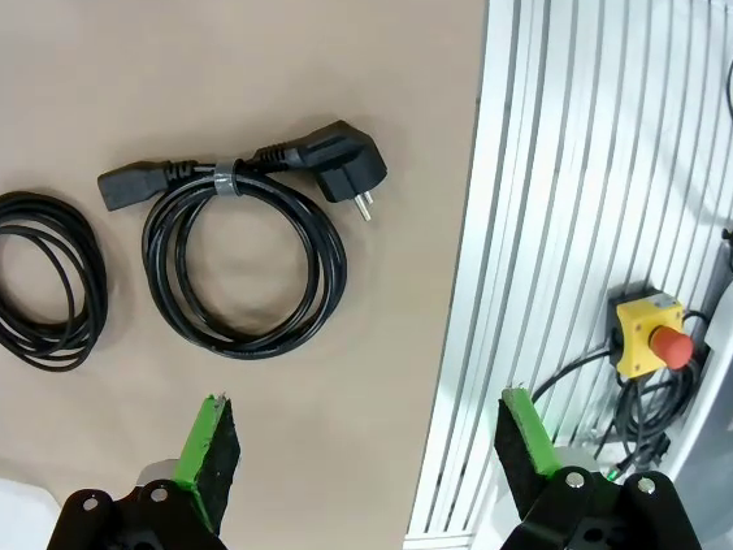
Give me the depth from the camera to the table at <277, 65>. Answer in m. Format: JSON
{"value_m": 0.241}

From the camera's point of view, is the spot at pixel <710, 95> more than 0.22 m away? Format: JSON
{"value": true}

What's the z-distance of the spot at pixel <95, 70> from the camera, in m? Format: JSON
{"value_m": 0.228}

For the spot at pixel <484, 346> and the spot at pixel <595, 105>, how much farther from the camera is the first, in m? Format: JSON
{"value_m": 0.095}

